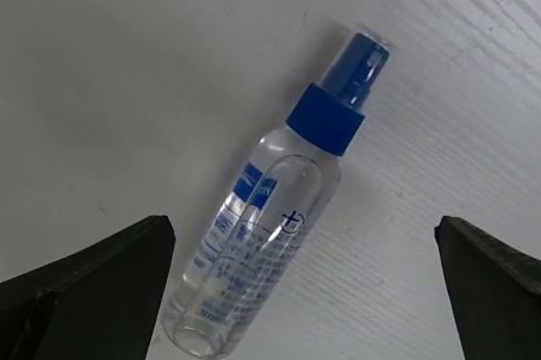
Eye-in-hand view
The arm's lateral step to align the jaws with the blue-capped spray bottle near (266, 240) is 1.4 cm to the left.
